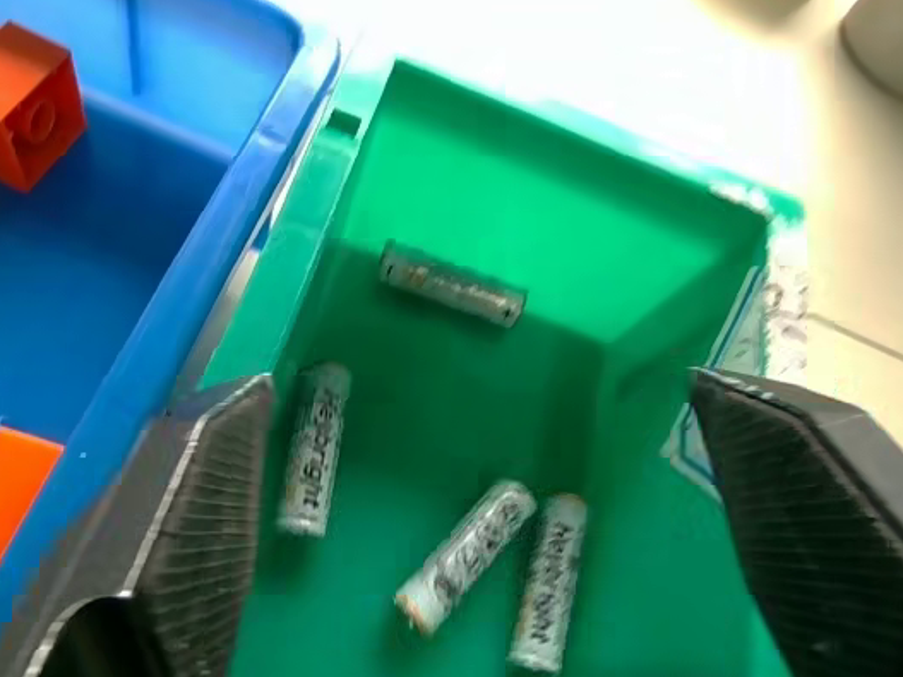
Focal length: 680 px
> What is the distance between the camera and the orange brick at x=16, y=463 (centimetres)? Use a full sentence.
In camera coordinates, the orange brick at x=16, y=463 has a depth of 15.9 cm.
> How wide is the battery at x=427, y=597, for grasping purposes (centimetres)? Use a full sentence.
The battery at x=427, y=597 is approximately 1.3 cm in width.
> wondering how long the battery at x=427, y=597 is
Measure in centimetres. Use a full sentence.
The object referred to as the battery at x=427, y=597 is roughly 5.2 cm long.
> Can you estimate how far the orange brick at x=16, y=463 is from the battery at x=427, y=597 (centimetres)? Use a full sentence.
The distance of the battery at x=427, y=597 from the orange brick at x=16, y=463 is about 10.9 cm.
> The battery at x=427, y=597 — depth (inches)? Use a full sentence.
The z-distance from the camera to the battery at x=427, y=597 is 7.2 in.
